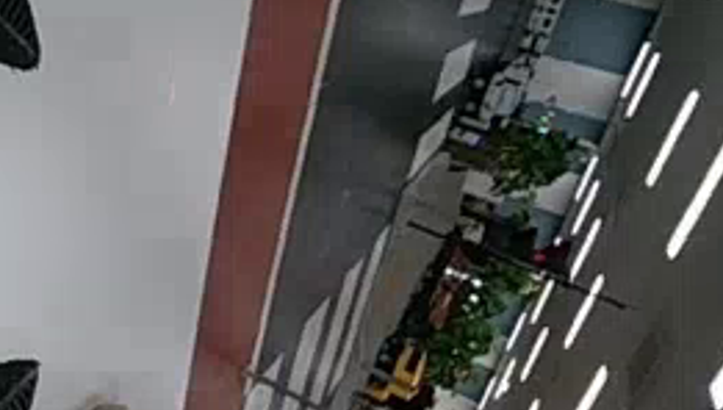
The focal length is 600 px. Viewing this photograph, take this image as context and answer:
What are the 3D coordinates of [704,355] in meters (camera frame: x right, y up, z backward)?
(2.512, -1.124, -4.811)

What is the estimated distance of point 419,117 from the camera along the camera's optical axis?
623.2cm

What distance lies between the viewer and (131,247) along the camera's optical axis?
459 millimetres

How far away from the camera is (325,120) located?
3460 mm

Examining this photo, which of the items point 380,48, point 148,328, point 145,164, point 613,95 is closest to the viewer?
point 145,164

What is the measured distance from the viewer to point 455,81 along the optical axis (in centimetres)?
762.1

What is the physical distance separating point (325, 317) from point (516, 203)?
6013 mm

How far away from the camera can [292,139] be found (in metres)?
3.068

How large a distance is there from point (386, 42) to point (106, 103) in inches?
151.55

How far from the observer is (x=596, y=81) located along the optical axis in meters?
11.226

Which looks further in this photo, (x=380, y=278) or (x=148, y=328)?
(x=380, y=278)

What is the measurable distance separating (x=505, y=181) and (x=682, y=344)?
470.5cm

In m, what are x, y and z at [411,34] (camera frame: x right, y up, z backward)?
(0.356, 1.290, -4.659)

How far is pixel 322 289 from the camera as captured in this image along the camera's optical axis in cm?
480.8

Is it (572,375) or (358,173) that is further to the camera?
(572,375)

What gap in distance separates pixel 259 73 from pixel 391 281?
598.7cm

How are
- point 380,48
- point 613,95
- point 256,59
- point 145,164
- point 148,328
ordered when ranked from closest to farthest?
1. point 145,164
2. point 148,328
3. point 256,59
4. point 380,48
5. point 613,95

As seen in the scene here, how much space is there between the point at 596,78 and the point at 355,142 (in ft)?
27.233

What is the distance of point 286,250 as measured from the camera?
3.596 metres

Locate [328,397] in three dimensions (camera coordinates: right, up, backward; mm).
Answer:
(-400, -2215, -6877)

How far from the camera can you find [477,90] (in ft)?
31.855

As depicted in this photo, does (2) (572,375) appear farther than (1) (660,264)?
Yes

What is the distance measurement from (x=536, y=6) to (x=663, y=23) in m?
2.066
